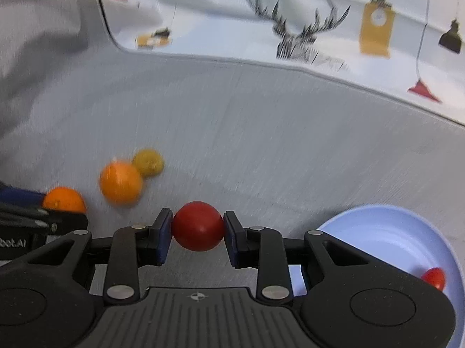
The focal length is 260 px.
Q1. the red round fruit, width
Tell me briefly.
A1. The red round fruit is approximately 28 mm in width.

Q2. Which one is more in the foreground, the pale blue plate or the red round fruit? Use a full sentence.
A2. Out of the pale blue plate and the red round fruit, closest to the camera is the red round fruit.

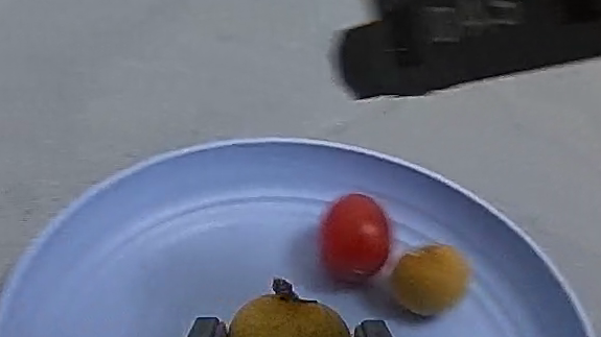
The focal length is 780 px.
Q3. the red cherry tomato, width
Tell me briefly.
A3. The red cherry tomato is approximately 28 mm in width.

